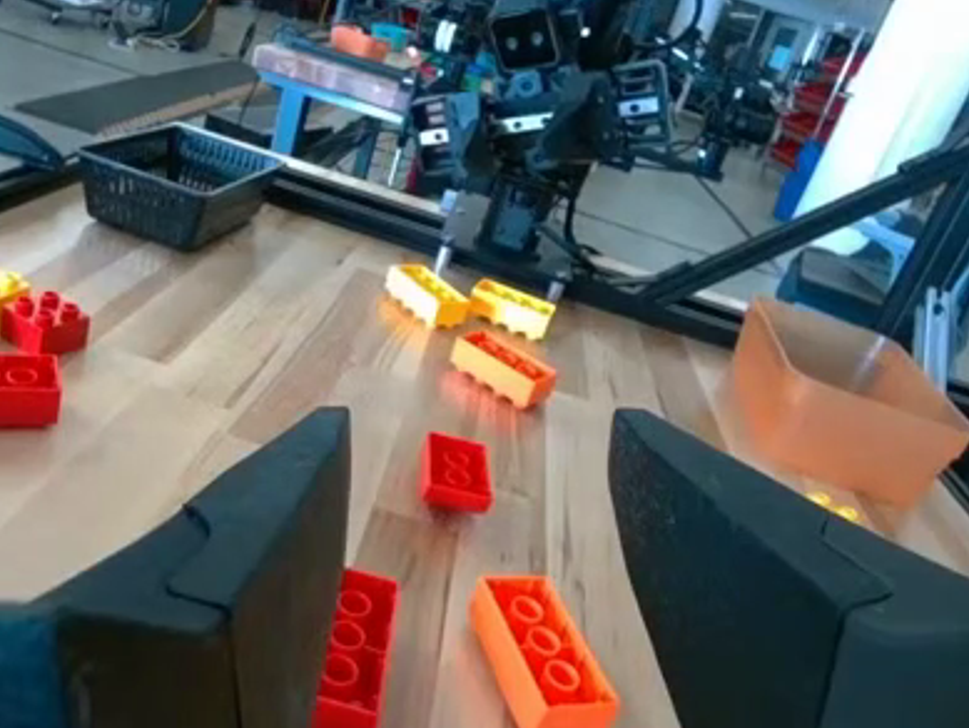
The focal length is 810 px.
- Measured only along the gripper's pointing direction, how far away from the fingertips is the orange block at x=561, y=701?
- About 12.6 centimetres
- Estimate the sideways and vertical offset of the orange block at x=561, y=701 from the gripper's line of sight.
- 3.9 centimetres right; 17.5 centimetres down
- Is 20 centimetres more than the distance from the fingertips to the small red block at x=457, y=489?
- No
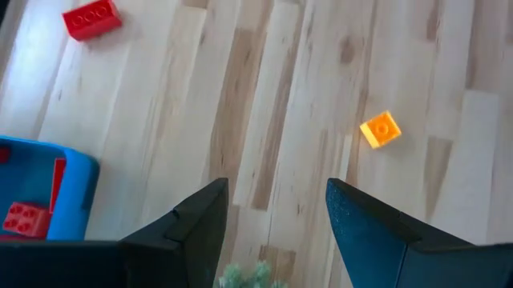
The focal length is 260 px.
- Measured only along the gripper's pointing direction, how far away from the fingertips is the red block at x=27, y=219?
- About 15.6 centimetres
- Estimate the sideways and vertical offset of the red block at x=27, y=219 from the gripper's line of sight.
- 28.1 centimetres left; 12.8 centimetres down
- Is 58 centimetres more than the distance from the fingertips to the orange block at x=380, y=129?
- Yes
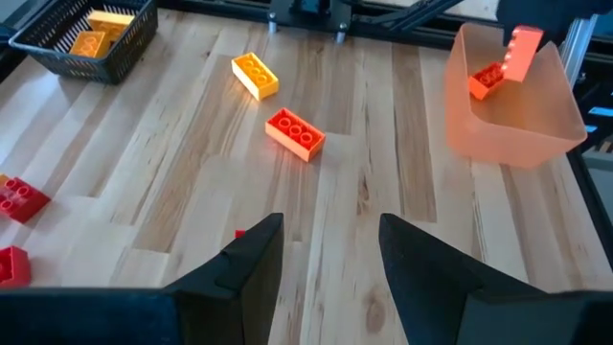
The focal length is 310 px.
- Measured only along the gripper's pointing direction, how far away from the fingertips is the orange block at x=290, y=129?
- About 26.0 centimetres
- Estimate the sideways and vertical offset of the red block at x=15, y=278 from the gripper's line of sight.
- 25.5 centimetres left; 11.3 centimetres down
